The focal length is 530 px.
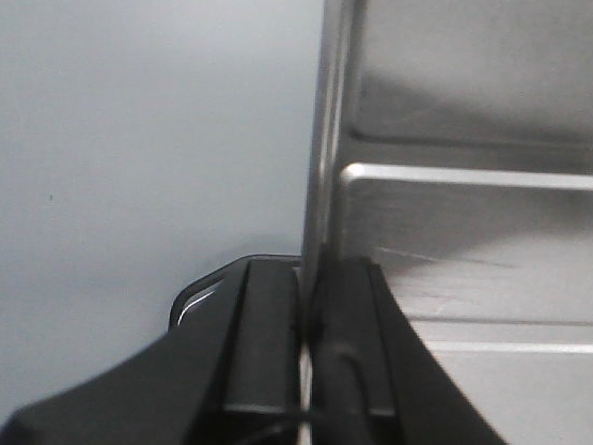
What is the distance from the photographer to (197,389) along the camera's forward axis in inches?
2.80

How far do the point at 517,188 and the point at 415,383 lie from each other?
0.083 meters

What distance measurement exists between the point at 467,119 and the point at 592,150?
0.036 metres

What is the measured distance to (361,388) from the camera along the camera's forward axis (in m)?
0.077

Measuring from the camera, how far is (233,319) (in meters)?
0.094

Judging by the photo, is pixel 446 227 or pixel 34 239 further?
pixel 34 239

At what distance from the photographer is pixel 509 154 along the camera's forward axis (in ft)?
0.455

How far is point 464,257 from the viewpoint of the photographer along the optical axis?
0.490ft

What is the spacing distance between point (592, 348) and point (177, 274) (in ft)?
2.982

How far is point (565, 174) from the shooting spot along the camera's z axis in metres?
0.142

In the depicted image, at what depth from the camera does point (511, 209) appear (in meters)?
0.144

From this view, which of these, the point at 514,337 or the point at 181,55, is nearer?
the point at 514,337

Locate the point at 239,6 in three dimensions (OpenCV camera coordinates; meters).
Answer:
(-0.095, -0.362, 0.877)

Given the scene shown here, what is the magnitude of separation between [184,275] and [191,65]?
1.275 ft

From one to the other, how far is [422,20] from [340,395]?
0.289 ft

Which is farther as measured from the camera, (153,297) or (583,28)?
(153,297)

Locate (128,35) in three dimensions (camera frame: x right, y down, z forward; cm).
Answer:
(-27.7, -30.9, 86.8)

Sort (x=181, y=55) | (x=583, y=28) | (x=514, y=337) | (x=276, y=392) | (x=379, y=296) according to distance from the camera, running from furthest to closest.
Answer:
(x=181, y=55) > (x=514, y=337) > (x=583, y=28) > (x=379, y=296) > (x=276, y=392)

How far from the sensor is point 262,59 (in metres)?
0.902

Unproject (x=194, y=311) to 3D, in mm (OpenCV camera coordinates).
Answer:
(-18, 16, 97)

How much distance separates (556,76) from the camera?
5.18 inches

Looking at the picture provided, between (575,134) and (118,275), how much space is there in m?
0.967

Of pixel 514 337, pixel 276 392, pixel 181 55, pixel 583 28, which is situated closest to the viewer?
pixel 276 392
